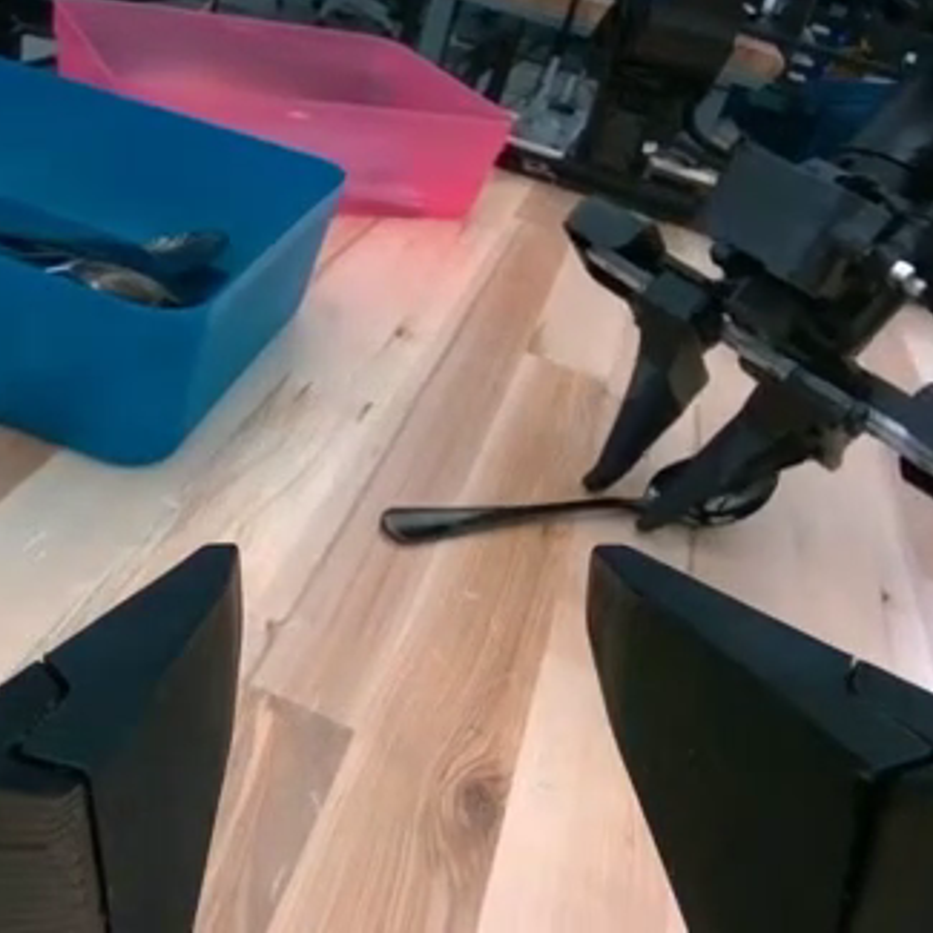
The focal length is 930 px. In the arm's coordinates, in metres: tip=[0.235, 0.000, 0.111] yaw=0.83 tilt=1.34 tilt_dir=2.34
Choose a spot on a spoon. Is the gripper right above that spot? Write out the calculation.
Spoon: at (521, 515)
Where the gripper would land: below the picture
Offset right in the picture ≈ 0.090 m
Offset up in the picture ≈ 0.184 m
Picture right, in the arm's axes = (cos(yaw), sin(yaw)) = (cos(0.83), sin(0.83)) = (0.675, 0.738)
Picture up, in the arm's axes = (-sin(yaw), cos(yaw)) = (-0.738, 0.675)
Move = offset right * picture right + offset up * picture up = 0.090 * (0.675, 0.738) + 0.184 * (-0.738, 0.675) = (-0.075, 0.191) m
Goal = tip + move = (0.235, 0.000) + (-0.075, 0.191) = (0.160, 0.191) m
Length of the move = sqrt((-0.075)^2 + 0.191^2) = 0.205 m
Lined up (within 0.02 m)? 0.205 >= 0.02, so no
